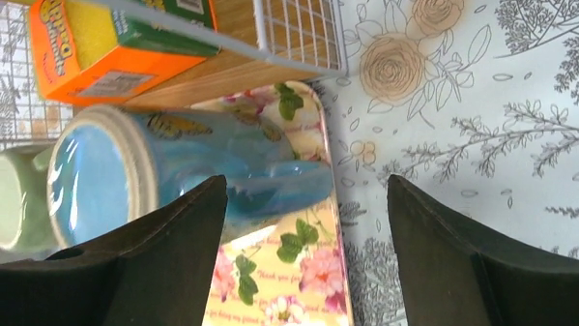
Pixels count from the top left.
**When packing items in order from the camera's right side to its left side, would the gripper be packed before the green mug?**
yes

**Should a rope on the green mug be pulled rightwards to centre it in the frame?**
yes

